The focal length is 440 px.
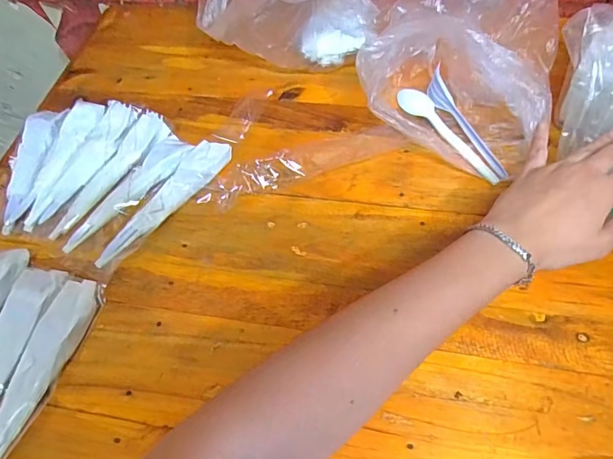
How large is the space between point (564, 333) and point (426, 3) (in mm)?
314

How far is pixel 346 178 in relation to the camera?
418 millimetres

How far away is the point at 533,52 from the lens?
42.1cm

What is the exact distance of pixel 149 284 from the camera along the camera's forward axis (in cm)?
37.4

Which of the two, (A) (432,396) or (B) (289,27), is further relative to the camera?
(B) (289,27)

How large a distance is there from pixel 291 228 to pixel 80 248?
0.626ft

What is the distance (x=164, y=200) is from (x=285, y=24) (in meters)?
0.222

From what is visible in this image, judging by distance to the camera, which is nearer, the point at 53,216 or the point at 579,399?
the point at 579,399

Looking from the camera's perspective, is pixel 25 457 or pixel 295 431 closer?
pixel 295 431

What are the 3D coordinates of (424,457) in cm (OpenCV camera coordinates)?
(7.9, 15.3, 29.2)

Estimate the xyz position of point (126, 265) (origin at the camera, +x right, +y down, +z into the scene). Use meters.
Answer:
(-0.157, 0.031, 0.380)

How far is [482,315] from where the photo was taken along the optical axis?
1.115ft

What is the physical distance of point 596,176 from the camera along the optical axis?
311 millimetres

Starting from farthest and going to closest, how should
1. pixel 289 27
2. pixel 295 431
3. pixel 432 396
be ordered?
pixel 289 27, pixel 432 396, pixel 295 431

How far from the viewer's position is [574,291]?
342 millimetres

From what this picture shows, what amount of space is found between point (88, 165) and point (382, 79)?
0.298 m

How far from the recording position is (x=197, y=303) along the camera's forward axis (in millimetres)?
361

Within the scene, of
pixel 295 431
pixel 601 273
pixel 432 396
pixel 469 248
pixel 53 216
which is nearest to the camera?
pixel 295 431

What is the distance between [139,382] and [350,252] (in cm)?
19.8

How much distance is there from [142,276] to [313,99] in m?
0.257

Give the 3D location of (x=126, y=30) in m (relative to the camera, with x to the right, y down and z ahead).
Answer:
(-0.238, -0.263, 0.576)

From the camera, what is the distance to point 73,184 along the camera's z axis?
425 millimetres

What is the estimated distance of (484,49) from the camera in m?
0.378
